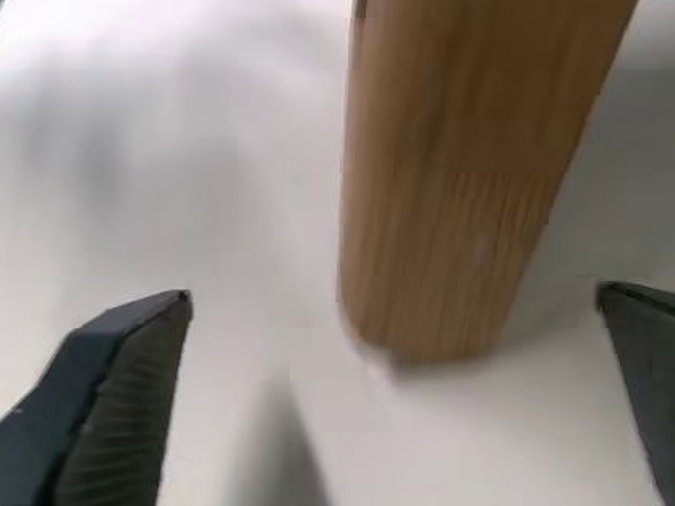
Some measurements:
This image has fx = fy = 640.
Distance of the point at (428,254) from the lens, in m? 0.104 m.
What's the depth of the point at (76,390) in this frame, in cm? 6.7 cm.
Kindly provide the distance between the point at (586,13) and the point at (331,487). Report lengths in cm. 8.5 cm.
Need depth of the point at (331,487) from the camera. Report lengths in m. 0.113 m.
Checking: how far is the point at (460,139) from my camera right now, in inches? 3.5 in.
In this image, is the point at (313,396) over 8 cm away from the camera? Yes.
